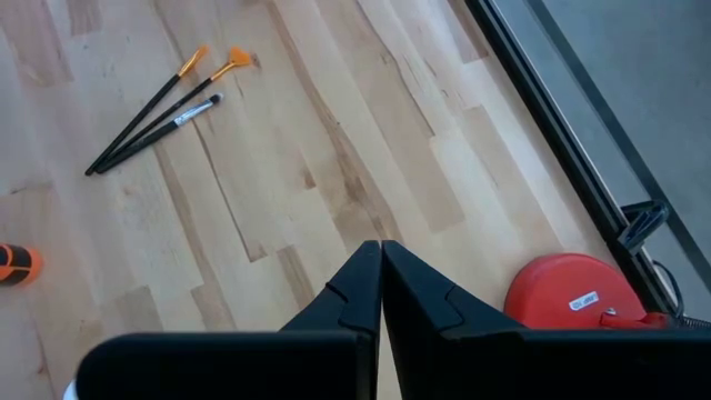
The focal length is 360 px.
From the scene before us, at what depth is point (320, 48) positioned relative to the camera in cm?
40.7

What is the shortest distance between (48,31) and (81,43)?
1.30 inches

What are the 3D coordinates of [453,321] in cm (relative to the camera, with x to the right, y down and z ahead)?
(1.7, 2.1, 6.2)

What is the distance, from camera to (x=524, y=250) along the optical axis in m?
0.385

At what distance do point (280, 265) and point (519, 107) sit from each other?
330mm

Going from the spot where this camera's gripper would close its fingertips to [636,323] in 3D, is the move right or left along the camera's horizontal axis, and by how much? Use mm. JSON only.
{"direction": "right", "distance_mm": 225}

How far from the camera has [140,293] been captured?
1.034 feet

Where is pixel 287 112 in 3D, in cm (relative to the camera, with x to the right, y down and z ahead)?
(-7.0, -8.9, 38.0)

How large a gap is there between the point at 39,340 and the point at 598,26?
2.165 m

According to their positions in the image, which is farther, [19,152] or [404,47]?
[404,47]

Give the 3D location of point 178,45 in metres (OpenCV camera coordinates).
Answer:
(-0.185, -0.161, 0.379)

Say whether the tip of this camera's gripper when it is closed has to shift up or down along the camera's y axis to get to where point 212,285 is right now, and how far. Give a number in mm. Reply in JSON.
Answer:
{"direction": "down", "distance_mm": 61}

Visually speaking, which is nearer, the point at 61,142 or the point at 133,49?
the point at 61,142

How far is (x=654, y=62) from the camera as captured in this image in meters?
1.663

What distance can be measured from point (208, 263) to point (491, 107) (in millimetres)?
352

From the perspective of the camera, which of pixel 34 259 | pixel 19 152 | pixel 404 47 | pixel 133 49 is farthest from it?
pixel 404 47

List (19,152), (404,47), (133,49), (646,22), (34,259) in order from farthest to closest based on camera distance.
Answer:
(646,22), (404,47), (133,49), (19,152), (34,259)

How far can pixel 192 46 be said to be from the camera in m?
0.382

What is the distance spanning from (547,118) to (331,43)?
262 mm

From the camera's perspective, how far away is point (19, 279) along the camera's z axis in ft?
0.947

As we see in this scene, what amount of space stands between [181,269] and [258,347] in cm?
33.0

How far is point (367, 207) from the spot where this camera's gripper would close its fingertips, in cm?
26.0

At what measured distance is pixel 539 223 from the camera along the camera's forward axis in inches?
15.58

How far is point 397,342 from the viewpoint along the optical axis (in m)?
0.090

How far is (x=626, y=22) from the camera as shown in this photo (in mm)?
1701

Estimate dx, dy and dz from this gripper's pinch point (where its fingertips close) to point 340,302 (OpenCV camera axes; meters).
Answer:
(-0.013, 0.001, -0.041)

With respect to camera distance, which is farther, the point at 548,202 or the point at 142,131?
the point at 548,202
